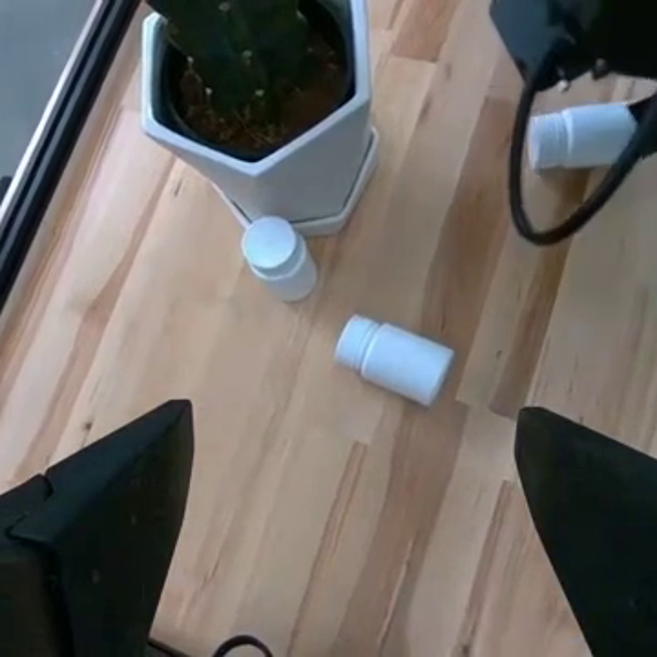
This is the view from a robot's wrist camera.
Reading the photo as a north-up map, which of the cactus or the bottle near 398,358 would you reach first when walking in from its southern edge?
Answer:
the bottle
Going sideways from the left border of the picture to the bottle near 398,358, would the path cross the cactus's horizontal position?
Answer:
yes
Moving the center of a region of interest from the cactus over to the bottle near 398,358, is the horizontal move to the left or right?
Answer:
right
